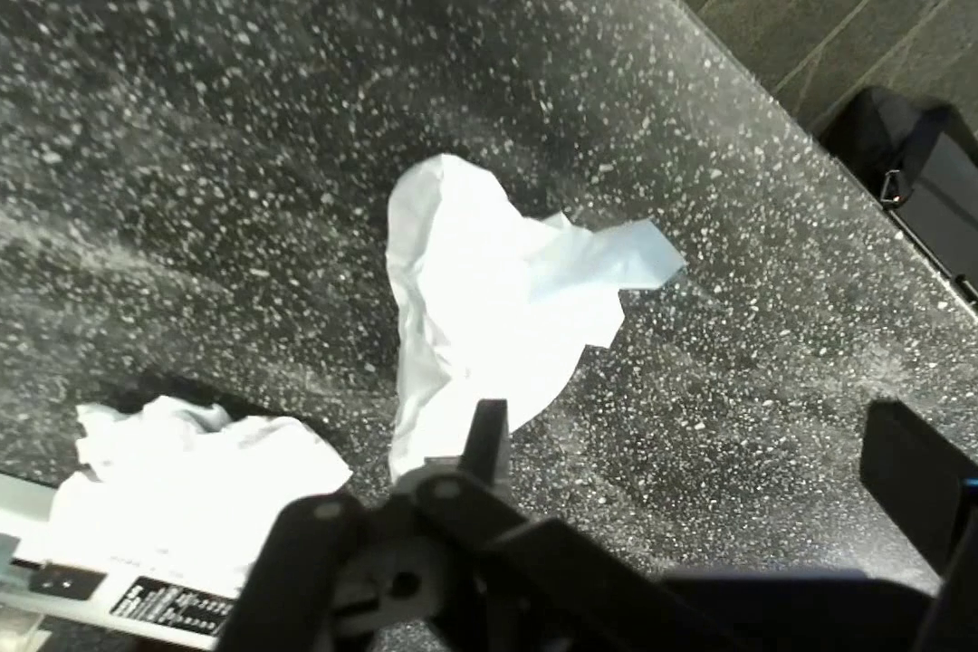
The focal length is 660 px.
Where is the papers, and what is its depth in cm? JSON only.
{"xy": [487, 311], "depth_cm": 23.1}
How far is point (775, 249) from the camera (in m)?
0.288
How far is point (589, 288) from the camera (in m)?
0.229
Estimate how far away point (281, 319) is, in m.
0.277
